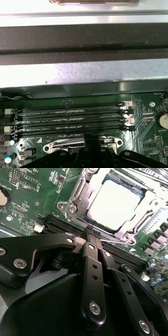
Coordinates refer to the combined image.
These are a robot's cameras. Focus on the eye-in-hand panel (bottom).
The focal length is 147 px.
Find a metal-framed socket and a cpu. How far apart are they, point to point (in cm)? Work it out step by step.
Metal-framed socket: at (83, 192), depth ≈ 14.3 cm
Cpu: at (116, 202), depth ≈ 14.3 cm
Gap in the image plane ≈ 3.4 cm
Depth gap = 14.3 - 14.3 = 0.0 cm
Straight-line distance = √(gap in the image plane² + depth gap²) = √(3.4² + 0.0²) = 3.4 cm
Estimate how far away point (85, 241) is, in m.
0.131
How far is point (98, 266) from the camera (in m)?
0.094
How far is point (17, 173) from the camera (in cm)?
14.7
